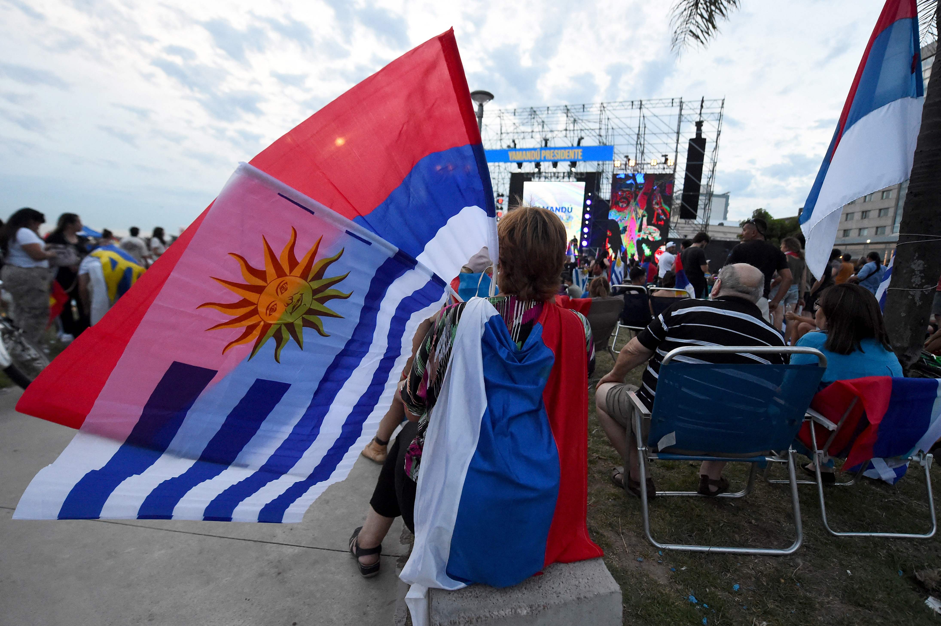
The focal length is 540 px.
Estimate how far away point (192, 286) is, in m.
1.058
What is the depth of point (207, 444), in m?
1.157
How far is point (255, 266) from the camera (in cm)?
110.7
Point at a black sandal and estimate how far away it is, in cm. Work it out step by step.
Location: (364, 553)
Endpoints: (353, 531), (374, 575)
Apparent size = sqrt((374 - 353)^2 + (575 - 531)^2) = 49 px
True size: about 14.1 cm
Depth = focal length * true size / apparent size = 540 * 14.1 / 49 = 155.4 cm
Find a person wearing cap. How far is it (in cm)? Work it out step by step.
Location: (762, 262)
Endpoints: (747, 220), (770, 322)
Apparent size = sqrt((770 - 747)^2 + (322 - 220)^2) = 105 px
True size: about 72.6 cm
Depth = focal length * true size / apparent size = 540 * 72.6 / 105 = 373.4 cm
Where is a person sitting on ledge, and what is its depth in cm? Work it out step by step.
Location: (434, 359)
Endpoints: (352, 554), (564, 227)
Apparent size = sqrt((564 - 352)^2 + (554 - 227)^2) = 390 px
True size: about 91.6 cm
Depth = focal length * true size / apparent size = 540 * 91.6 / 390 = 126.8 cm
